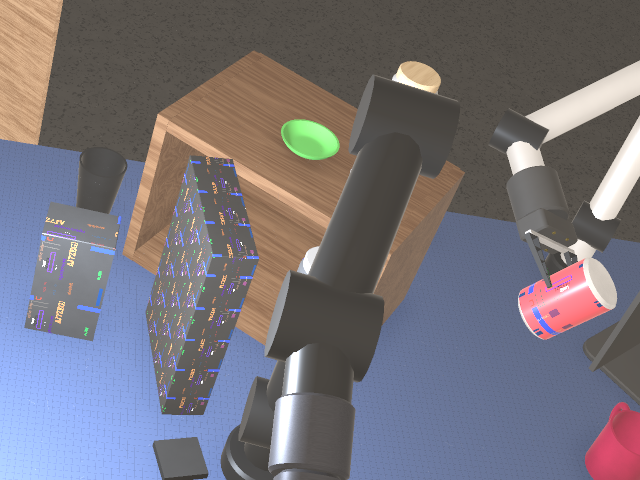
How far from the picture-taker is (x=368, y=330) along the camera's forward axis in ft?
3.202

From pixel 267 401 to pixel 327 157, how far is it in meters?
0.341

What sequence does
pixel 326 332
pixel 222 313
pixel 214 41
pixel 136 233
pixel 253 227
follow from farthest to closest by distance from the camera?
1. pixel 214 41
2. pixel 253 227
3. pixel 136 233
4. pixel 222 313
5. pixel 326 332

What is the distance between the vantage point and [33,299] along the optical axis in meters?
1.443

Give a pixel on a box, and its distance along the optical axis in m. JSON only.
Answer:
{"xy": [199, 285], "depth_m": 1.309}

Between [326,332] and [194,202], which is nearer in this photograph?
[326,332]

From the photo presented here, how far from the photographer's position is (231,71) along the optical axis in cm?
159.8

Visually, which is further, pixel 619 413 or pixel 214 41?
pixel 214 41

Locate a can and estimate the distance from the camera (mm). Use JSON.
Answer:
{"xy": [567, 298], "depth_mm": 1476}

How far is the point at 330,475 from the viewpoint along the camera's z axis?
935mm

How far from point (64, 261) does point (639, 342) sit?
31.54 inches

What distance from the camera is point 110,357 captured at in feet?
4.867

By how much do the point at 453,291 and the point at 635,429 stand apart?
1.150ft

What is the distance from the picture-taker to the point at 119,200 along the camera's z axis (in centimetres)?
171.5

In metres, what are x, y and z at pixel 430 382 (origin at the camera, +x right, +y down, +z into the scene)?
(0.156, 0.201, 1.623)

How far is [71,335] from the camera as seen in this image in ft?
4.876

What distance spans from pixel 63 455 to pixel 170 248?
28.5cm

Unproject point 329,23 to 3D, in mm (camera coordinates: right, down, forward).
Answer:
(31, -704, 3737)

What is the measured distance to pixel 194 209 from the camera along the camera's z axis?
4.432 ft
